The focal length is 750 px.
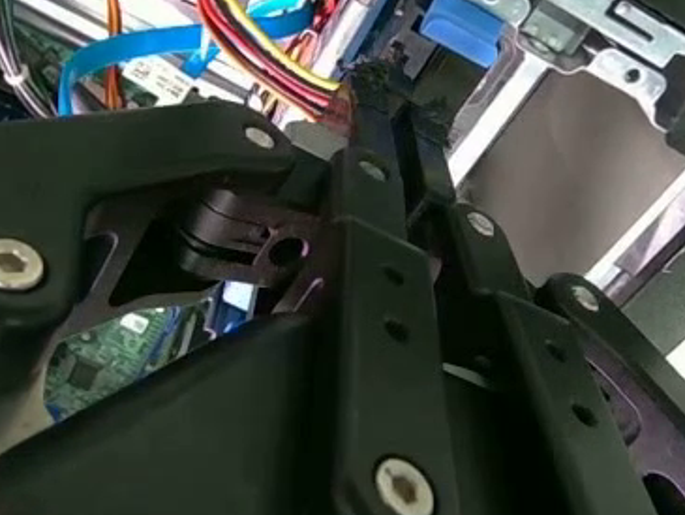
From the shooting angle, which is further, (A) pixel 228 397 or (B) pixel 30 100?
(B) pixel 30 100

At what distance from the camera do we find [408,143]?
14.4 cm

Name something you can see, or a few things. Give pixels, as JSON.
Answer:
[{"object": "red-and-yellow wire", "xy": [269, 38]}]

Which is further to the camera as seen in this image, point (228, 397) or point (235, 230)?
point (235, 230)

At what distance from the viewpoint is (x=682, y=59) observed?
147 mm

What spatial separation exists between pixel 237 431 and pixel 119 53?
0.153 m

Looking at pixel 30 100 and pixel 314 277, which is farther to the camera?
pixel 30 100

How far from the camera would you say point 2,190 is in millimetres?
77

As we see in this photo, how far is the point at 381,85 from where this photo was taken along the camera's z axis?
15.3cm

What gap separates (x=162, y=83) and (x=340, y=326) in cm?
21.3

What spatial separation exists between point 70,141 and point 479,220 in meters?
0.068

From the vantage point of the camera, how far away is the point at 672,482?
0.103 meters

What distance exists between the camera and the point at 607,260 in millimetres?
174

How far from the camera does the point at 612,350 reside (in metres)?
0.110

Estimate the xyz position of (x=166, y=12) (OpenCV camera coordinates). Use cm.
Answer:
(-7.6, -10.6, 31.1)

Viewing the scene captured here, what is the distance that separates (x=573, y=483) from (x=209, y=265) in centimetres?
6.0

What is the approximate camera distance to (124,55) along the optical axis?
0.652 feet

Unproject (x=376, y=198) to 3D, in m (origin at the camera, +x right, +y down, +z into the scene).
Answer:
(0.005, -0.009, 0.115)
